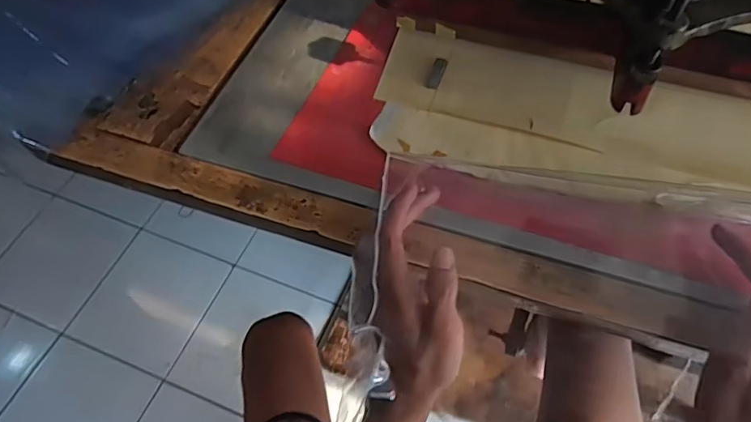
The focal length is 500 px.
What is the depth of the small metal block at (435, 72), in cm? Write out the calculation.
Endpoints: (442, 58), (431, 89)
True size ≈ 3.3 cm
Size in the image = sqrt((442 - 431)^2 + (89 - 58)^2) = 33 px
Depth = focal length * true size / size in the image = 500 * 3.3 / 33 = 50.0 cm
